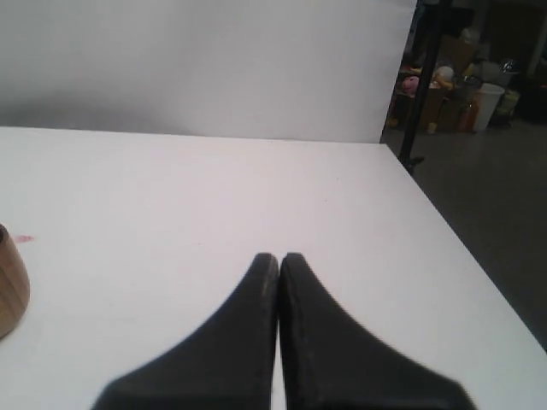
Tell me the distance from the viewpoint to the spot at [232, 61].
67.5 cm.

If I'm looking through this camera, how far away is the spot at [402, 93]?
321.9 cm.

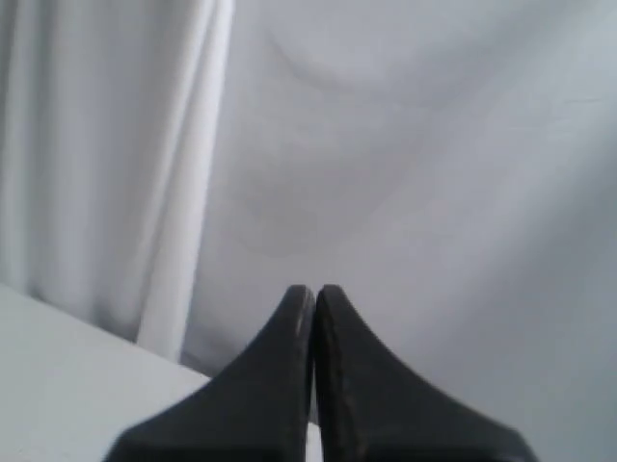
Tell me the distance from the viewpoint to the spot at [43, 288].
96.6 cm.

If I'm looking through this camera, how far away is the spot at [458, 326]?
65.4 cm.

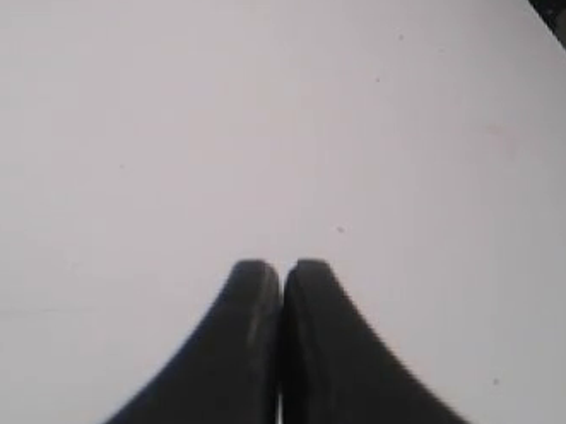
Tell me the distance from the viewpoint to the spot at [279, 250].
40.5 cm.

If I'm looking through this camera, how far away is the spot at [484, 36]?
61.4 cm.

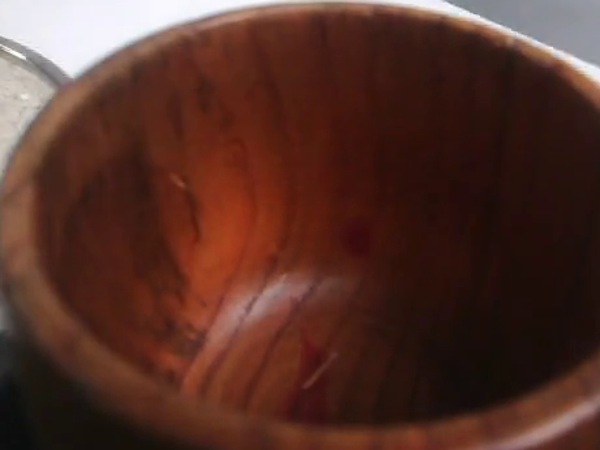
Tell me the distance from the viewpoint to the spot at [76, 46].
37.0 cm.

If I'm looking through this camera, how far away is the spot at [312, 118]?
10.5 cm.

